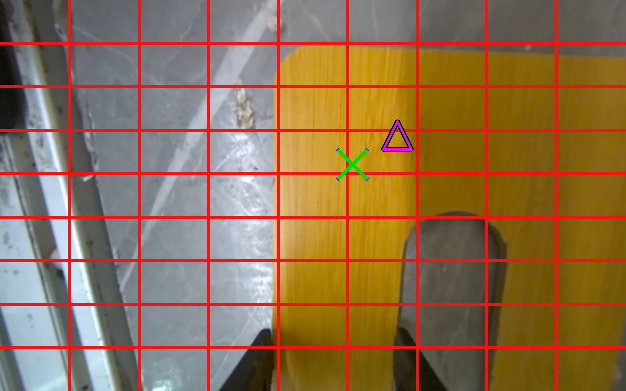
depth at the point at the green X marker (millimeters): 82
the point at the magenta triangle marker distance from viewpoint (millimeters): 80
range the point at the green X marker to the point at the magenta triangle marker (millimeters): 17
